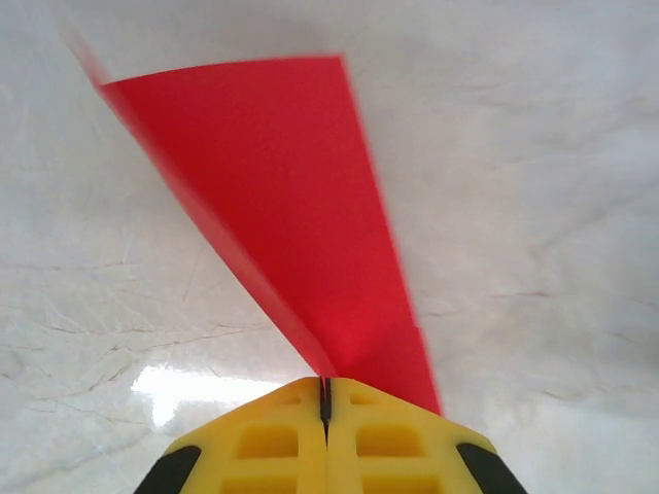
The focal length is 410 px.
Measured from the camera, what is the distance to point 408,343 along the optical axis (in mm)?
166

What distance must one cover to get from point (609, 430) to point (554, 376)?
1.68 inches

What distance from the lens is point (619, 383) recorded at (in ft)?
0.599

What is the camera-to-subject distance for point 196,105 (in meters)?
0.141

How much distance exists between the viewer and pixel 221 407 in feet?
0.525

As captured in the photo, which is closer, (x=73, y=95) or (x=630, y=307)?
(x=73, y=95)

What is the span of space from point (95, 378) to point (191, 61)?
121mm

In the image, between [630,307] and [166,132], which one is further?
[630,307]

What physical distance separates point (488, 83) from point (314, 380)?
0.128 metres

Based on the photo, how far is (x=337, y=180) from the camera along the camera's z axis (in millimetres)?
151

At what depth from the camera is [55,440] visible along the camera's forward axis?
0.154 metres

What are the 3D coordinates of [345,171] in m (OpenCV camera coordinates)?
(0.008, -0.029, 0.151)

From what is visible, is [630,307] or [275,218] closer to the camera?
[275,218]

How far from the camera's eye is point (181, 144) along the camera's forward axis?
0.143m

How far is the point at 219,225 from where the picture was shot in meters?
0.150

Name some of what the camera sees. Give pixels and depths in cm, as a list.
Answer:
- paper plane [278, 206]: 15.0 cm

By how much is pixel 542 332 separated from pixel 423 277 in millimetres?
61

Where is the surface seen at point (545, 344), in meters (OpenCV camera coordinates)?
(0.096, 0.042, 0.174)
